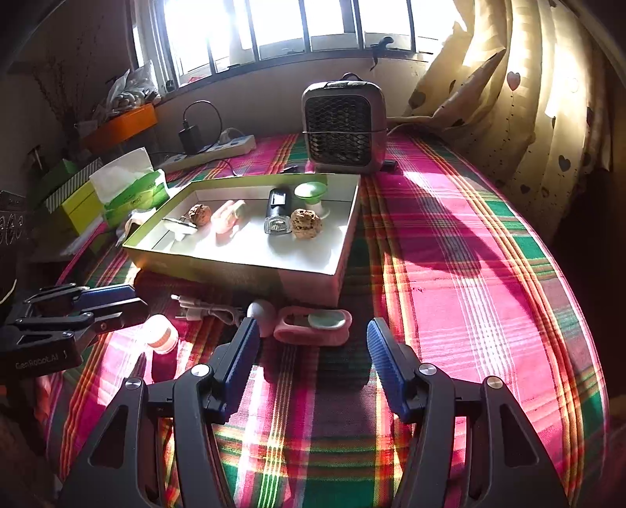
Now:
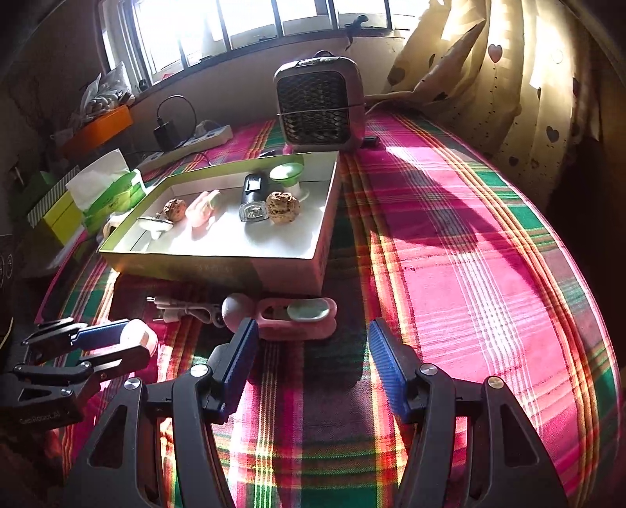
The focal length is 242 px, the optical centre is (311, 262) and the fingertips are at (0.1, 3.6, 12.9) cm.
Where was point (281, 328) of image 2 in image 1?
[299, 333]
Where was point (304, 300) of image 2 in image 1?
[323, 310]
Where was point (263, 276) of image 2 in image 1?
[285, 286]
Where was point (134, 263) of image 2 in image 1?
[156, 261]
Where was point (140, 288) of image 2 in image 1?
[162, 286]
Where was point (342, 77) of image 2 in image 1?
[368, 103]
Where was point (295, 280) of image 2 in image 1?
[315, 292]
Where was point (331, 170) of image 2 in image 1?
[353, 193]
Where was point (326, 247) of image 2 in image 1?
[344, 265]
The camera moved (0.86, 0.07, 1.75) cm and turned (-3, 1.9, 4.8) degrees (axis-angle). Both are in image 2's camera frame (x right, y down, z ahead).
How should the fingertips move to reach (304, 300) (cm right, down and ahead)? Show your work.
In image 1: (323, 310)
Lens distortion: small
Corrected for the turn = (323, 310) rotated by (3, -1.9, -4.8) degrees = (318, 296)
Shift in x = 318 − 304 = 14 px
Pixels from centre = 318 − 311 = 7 px
Depth = (focal length × move right − pixels from centre × move ahead) / shift = (242 × 0.86 − 7 × 1.75) / 14 = (208.12 − 12.25) / 14 = 195.87 / 14 = 14.0 cm
Right of the camera = (x − centre x) × depth / focal length = (304 − 311) × 14.0 / 242 = -0.4 cm
Down from the camera = (y − centre y) × depth / focal length = (300 − 262) × 14.0 / 242 = 2.2 cm
From the fingertips = (right, down, depth) − fingertips = (-0.4, 2.2, 14.0) − (0.1, 3.6, 12.9) = (-0.5, -1.4, 1.1) cm
Between the fingers? maybe
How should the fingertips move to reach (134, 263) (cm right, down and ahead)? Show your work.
In image 1: (156, 261)
Lens distortion: too large to triangulate
Estimated depth ≈ 18.0 cm
Right of the camera ≈ -16.4 cm
Down from the camera ≈ 0.1 cm
From the fingertips = (right, down, depth) − fingertips = (-16.4, 0.1, 18.0) − (0.1, 3.6, 12.9) = (-16.5, -3.5, 5.1) cm
Between the fingers? no
